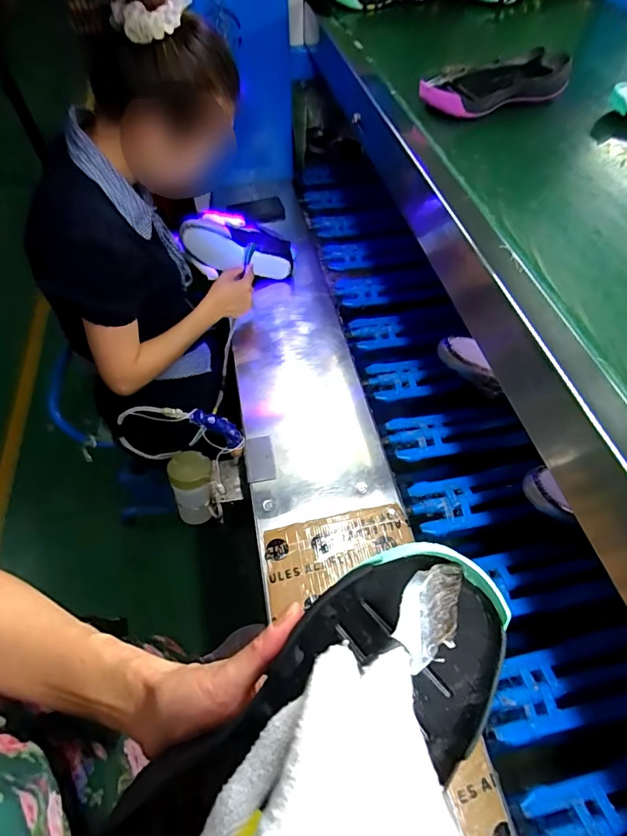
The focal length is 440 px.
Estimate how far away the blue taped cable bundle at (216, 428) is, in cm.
72.1
